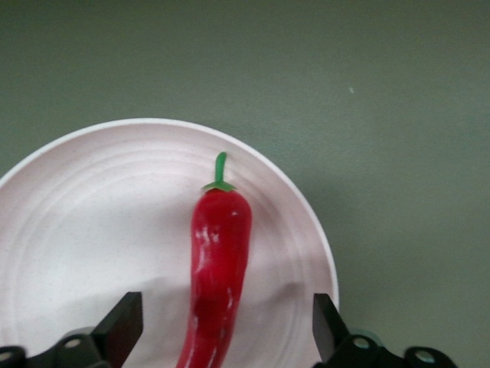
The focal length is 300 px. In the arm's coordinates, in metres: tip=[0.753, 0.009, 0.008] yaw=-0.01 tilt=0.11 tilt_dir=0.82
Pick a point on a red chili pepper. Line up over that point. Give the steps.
Red chili pepper: pixel (222, 216)
Where the gripper would land: (228, 299)
Error right in the image ≈ -0.002 m
Error up in the image ≈ 0.048 m
Image right, in the arm's axes = (cos(yaw), sin(yaw)) = (cos(-0.01), sin(-0.01)) = (1.000, -0.010)
Image up, in the arm's axes = (-sin(yaw), cos(yaw)) = (0.010, 1.000)
Move = error right · image right + error up · image up = -0.002 · (1.000, -0.010) + 0.048 · (0.010, 1.000) = (-0.002, 0.048) m
Target = tip + move = (0.753, 0.009) + (-0.002, 0.048) = (0.751, 0.057) m
Distance to move = √((-0.002)² + 0.048²) = 0.048 m
Lined up to begin with (within 0.02 m)? 0.048 ≥ 0.02, so no
